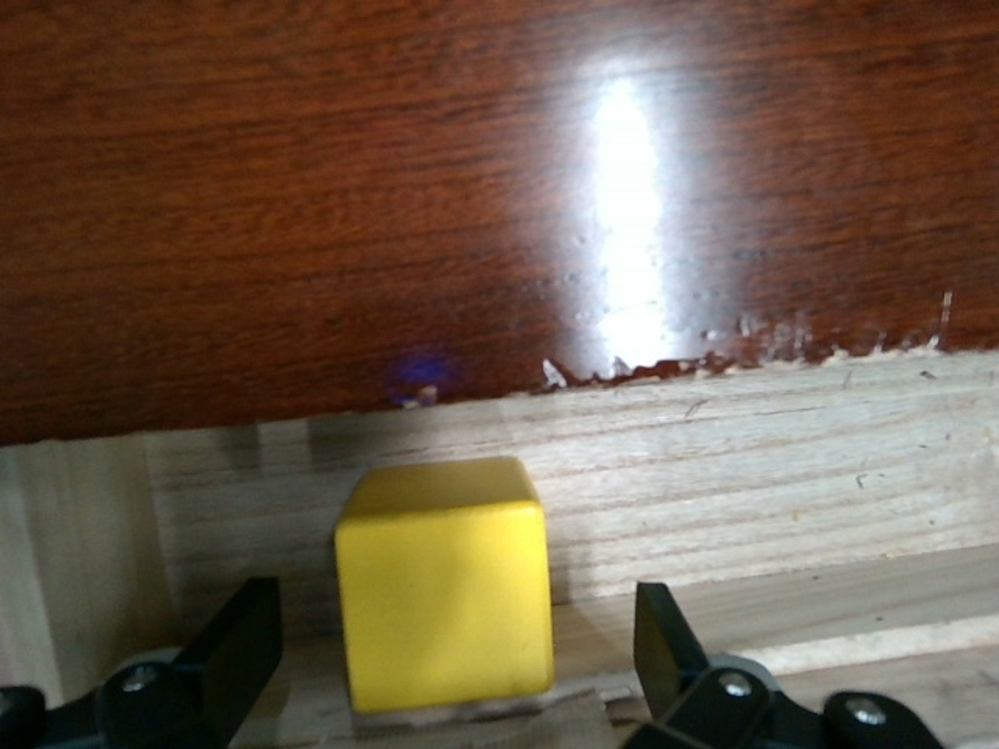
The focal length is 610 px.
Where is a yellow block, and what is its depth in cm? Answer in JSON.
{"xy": [442, 550], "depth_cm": 14.5}
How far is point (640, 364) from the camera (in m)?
0.10
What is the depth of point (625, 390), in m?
0.20
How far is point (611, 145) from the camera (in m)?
0.10
